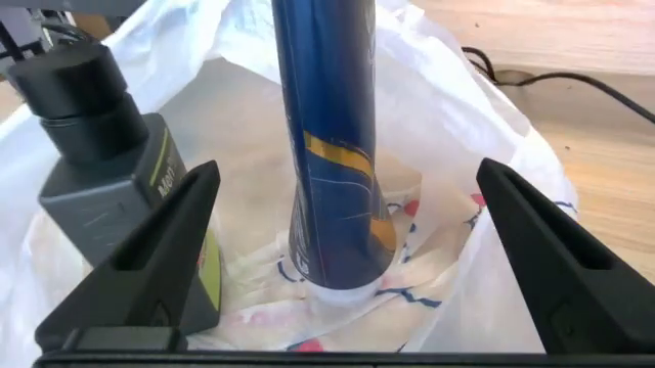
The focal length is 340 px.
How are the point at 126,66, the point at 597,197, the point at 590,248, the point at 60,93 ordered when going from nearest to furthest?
the point at 590,248
the point at 60,93
the point at 126,66
the point at 597,197

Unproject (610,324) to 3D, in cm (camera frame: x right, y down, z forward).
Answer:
(5.5, 2.7, 6.4)

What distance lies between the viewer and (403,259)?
0.602 ft

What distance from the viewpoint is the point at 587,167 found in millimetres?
235

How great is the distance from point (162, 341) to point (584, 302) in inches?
3.35

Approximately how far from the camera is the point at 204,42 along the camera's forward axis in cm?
18.3

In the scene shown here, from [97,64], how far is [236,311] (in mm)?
126

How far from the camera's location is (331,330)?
0.522 ft

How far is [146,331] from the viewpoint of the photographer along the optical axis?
0.198 feet

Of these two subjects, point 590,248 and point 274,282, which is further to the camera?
point 274,282

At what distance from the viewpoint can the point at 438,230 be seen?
0.628 feet

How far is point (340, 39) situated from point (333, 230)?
0.214 feet

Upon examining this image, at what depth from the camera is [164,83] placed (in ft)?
0.59

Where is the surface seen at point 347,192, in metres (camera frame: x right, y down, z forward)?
(0.008, 0.003, 0.111)

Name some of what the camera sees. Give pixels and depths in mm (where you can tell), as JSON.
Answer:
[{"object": "blue tube", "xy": [333, 153], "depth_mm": 103}, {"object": "dark grey pump bottle", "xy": [113, 194], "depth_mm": 107}, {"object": "white shopping bag", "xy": [491, 133]}]

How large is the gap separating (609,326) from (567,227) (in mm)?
30

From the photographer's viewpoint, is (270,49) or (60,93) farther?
(270,49)

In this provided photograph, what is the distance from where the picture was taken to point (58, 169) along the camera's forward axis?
0.11 metres
